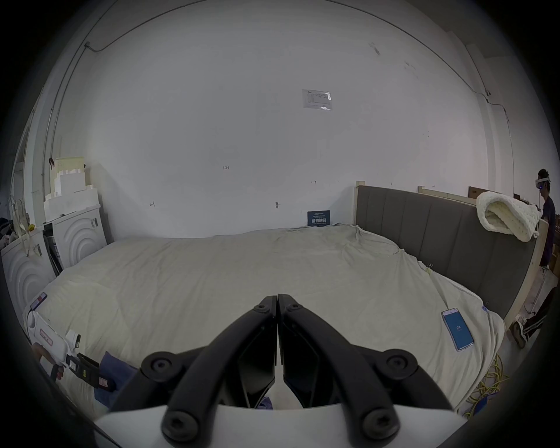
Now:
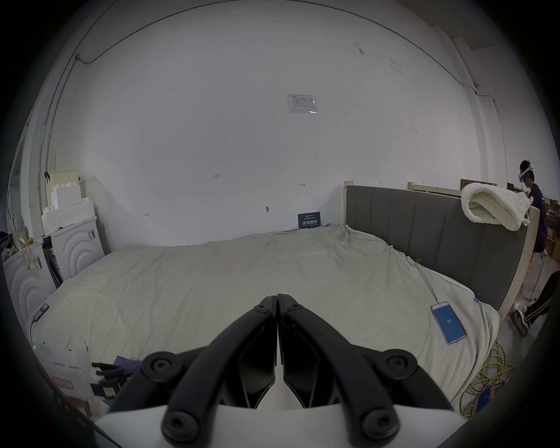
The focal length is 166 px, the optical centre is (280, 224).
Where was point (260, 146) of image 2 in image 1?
[273, 141]
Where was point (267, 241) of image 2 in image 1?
[275, 237]
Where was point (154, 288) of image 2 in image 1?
[157, 281]
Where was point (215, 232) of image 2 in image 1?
[221, 226]
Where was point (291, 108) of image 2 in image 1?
[306, 104]
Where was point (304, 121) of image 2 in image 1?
[318, 118]
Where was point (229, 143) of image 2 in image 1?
[241, 135]
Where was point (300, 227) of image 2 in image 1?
[309, 224]
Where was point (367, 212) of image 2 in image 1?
[378, 213]
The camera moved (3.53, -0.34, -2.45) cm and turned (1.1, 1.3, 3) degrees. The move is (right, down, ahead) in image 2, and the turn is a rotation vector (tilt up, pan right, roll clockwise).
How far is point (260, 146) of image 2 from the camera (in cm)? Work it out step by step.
Match in image 1: (273, 141)
Lens distortion: too large to triangulate
Depth by eye ≈ 107.7 cm
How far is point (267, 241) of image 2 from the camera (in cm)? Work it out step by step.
Match in image 1: (275, 237)
Lens distortion: small
Corrected for the turn = (275, 237) rotated by (-1.1, -1.3, -3) degrees = (272, 241)
Parallax in x = 272 - 267 = 5 px, too small to triangulate
Depth by eye ≈ 102.2 cm
